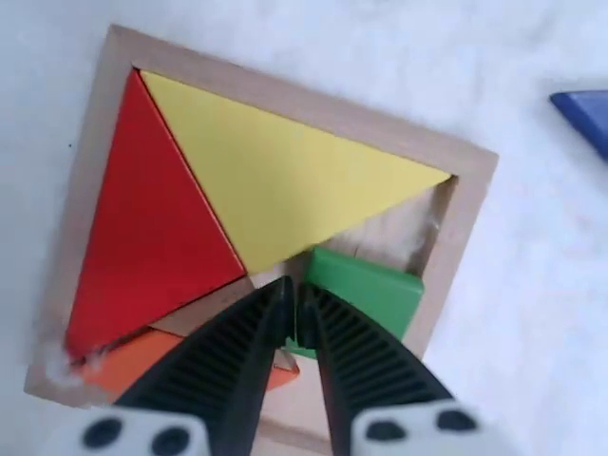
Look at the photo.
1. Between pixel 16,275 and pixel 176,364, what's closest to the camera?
Pixel 176,364.
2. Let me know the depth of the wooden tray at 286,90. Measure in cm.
13.1cm.
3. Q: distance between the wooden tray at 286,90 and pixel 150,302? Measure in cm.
8.0cm.
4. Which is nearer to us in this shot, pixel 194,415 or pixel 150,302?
Pixel 194,415.
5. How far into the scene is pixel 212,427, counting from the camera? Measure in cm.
7.7cm.
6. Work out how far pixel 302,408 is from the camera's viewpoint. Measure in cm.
15.5cm.
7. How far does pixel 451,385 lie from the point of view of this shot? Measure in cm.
15.6cm.
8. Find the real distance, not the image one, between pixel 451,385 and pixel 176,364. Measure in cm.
10.8cm.
